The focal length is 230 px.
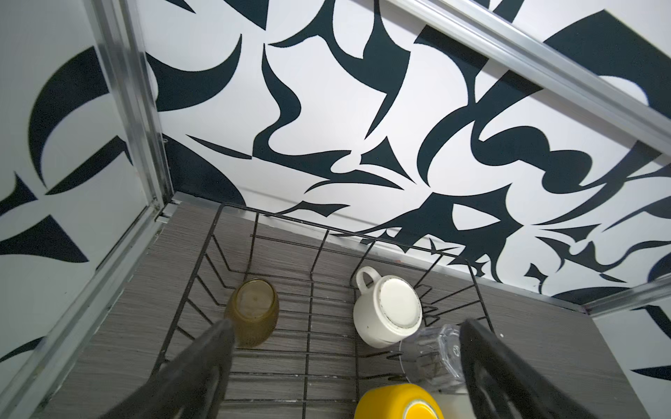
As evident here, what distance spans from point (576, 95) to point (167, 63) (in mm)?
524

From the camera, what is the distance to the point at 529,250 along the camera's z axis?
0.569 metres

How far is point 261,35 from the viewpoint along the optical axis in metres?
0.282

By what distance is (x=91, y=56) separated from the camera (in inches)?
10.46

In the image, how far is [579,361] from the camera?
22.60 inches

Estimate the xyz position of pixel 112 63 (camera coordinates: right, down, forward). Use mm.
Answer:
(-276, -156, 279)

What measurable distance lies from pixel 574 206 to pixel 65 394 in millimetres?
814

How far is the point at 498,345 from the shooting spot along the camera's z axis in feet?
0.250

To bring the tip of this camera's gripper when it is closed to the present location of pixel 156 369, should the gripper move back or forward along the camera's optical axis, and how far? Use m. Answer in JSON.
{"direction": "forward", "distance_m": 0.115}

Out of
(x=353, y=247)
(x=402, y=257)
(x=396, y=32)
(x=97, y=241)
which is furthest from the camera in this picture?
(x=402, y=257)

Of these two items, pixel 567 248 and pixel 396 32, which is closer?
pixel 396 32

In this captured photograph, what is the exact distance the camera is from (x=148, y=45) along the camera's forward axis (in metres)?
0.295

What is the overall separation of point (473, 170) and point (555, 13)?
0.698ft

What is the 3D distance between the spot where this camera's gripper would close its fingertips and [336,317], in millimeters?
343

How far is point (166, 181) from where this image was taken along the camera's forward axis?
437 mm

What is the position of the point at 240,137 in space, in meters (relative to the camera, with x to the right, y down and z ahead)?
(-0.164, -0.099, 0.379)

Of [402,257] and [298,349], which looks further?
[402,257]

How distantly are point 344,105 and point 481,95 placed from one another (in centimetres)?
19.1

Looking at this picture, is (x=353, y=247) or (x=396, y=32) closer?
(x=396, y=32)

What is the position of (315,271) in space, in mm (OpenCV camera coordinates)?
(-52, 126, 451)

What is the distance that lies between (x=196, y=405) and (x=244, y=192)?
1.378ft

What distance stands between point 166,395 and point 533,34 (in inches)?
15.92

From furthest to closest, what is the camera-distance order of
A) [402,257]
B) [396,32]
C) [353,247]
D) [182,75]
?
[402,257]
[353,247]
[182,75]
[396,32]

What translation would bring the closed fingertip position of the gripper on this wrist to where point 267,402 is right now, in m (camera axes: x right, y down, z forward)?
(-0.099, 0.197, 0.211)

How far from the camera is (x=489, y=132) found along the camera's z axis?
361 mm

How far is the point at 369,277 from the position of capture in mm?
468

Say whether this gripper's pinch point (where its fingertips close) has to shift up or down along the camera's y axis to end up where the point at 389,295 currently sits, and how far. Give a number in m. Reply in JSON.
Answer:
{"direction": "down", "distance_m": 0.081}
